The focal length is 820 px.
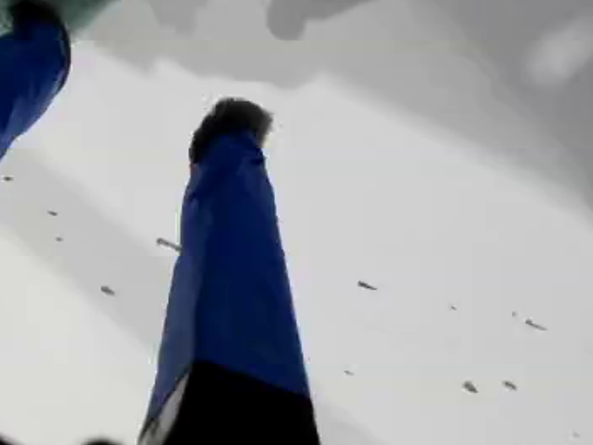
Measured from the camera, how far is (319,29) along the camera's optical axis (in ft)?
0.508

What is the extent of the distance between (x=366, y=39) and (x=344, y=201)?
0.040 m

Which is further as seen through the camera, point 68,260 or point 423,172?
point 68,260

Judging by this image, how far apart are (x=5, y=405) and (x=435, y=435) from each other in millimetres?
171

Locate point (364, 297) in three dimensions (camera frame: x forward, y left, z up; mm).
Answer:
(197, -16, -18)

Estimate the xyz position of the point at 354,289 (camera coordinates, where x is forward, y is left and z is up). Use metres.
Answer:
(0.196, -0.013, -0.016)

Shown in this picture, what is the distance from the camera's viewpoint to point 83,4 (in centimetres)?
16.8

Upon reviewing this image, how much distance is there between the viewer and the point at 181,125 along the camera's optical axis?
0.604ft

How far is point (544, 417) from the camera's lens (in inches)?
7.95

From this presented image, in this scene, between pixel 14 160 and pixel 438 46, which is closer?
pixel 438 46

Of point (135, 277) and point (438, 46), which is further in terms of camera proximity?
point (135, 277)

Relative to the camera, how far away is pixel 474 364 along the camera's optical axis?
199 mm

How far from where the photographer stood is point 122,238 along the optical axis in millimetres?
217

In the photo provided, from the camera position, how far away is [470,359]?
7.80 inches

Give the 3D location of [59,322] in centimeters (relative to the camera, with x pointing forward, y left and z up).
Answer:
(25.7, 7.5, -3.2)

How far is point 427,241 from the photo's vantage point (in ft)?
0.591

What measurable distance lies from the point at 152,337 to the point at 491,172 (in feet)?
0.397

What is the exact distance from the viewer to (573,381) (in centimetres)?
19.2

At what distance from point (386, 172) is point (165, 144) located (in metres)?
0.053

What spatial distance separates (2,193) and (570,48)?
0.507 ft

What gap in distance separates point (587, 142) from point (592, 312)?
42mm
